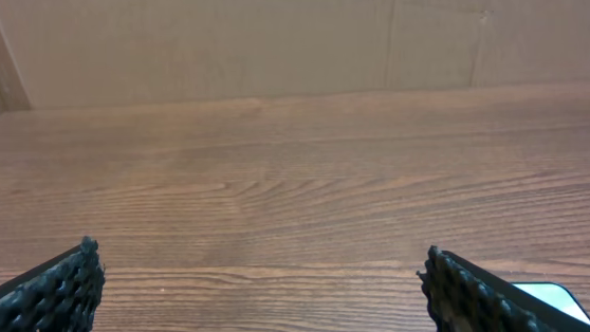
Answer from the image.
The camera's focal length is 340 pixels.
What's the image-vertical offset of the phone at (x=548, y=291) from the gripper's line in the wrist camera in centimetres? Round it. Nudge it 9 centimeters down.
Along the gripper's forward direction, how far do the fingertips have left to the phone at (x=548, y=291) in centimetres? Round it. 7 centimeters in the pointing direction.
Is the phone at (x=548, y=291) leftward or rightward of the gripper? My answer: right.
